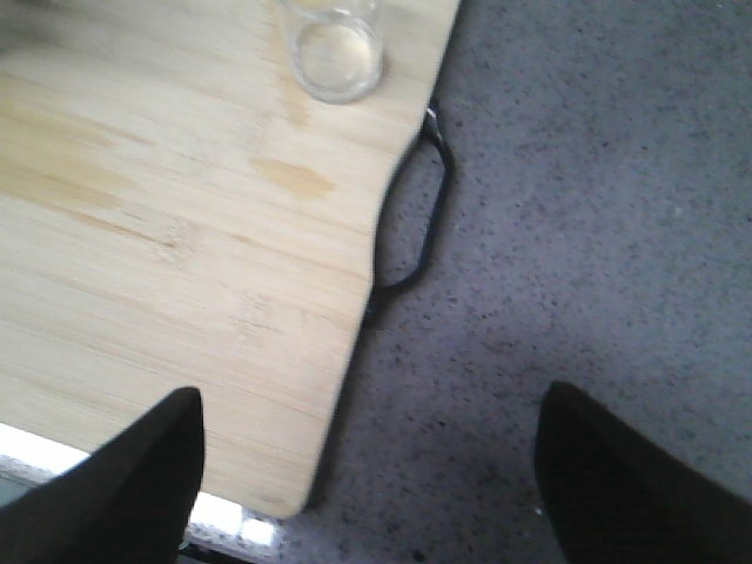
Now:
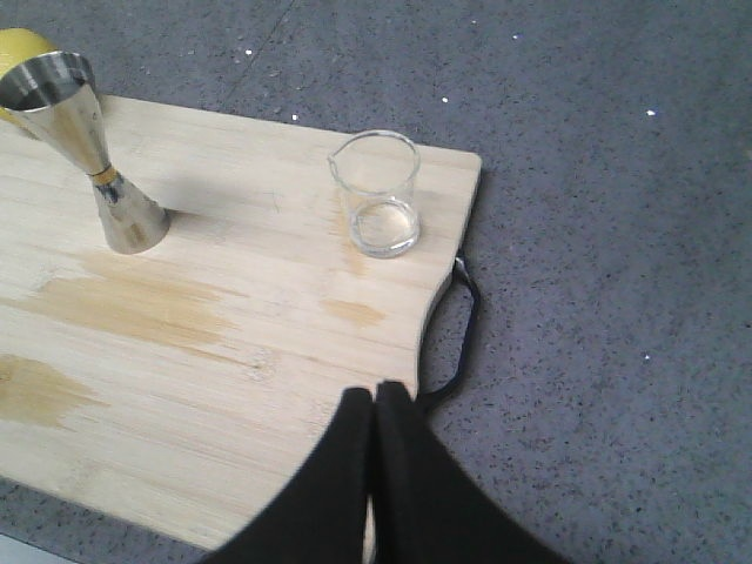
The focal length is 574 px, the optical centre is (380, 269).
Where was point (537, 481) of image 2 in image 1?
[498, 388]
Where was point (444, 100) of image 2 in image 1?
out of view
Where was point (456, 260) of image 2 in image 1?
[427, 113]
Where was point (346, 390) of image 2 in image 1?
on the gripper
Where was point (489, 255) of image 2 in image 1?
[467, 105]
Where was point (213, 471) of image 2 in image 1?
[118, 377]
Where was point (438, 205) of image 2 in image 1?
[409, 28]
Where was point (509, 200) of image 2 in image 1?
[499, 28]
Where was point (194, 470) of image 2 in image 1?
[94, 375]
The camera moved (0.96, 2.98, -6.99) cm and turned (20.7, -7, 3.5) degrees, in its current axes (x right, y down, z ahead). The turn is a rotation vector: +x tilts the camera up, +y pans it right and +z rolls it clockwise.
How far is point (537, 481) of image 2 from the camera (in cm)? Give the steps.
Same point in image 1: (498, 388)
Lens distortion: small
Without the rotation = (498, 388) rotated by (-20.7, 7, -3.5) degrees = (616, 632)
Disparity in y = 632 − 481 = 151 px
Pixels from centre = 632 − 269 = 363 px
Depth = (focal length × move down − pixels from centre × move ahead) ÷ disparity = (574 × 2.98 − 363 × (-6.99)) ÷ 151 = (1710.52 − (-2537.37)) ÷ 151 = 4247.89 ÷ 151 = 28.1 cm
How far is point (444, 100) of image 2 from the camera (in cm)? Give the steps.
Same point in image 1: out of view, so can't triangulate
Depth ≈ 45.4 cm
